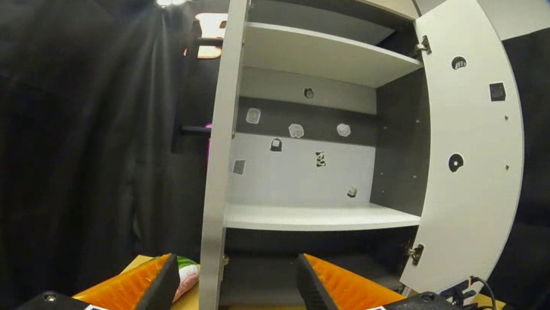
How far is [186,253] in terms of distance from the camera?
1.01 meters

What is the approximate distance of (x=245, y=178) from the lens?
692 mm

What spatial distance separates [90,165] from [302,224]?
80.7 centimetres

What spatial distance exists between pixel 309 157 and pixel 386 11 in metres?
0.55

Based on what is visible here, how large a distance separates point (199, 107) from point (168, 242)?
0.74m

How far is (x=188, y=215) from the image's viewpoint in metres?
1.01

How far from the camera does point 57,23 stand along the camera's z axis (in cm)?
35.7

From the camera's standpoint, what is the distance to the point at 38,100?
38.8 centimetres

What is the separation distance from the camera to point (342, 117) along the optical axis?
28.95 inches

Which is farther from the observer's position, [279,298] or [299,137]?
[299,137]

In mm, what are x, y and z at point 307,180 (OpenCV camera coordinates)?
(100, 85, 725)

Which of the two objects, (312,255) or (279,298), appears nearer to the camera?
(279,298)

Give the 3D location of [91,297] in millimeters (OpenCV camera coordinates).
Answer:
(-79, 76, 67)

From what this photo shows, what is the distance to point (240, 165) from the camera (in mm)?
688

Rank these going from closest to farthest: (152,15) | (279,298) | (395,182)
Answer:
(279,298), (395,182), (152,15)

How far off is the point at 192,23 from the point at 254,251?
1.17m

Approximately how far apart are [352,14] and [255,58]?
1.076 ft

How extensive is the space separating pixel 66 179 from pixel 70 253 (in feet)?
1.04

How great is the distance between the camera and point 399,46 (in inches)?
23.47

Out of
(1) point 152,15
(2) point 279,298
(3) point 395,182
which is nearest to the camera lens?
(2) point 279,298

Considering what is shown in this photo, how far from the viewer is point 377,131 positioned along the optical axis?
759mm

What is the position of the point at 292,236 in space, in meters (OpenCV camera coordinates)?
(0.058, 0.270, 0.677)

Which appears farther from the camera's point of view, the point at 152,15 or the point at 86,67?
the point at 152,15
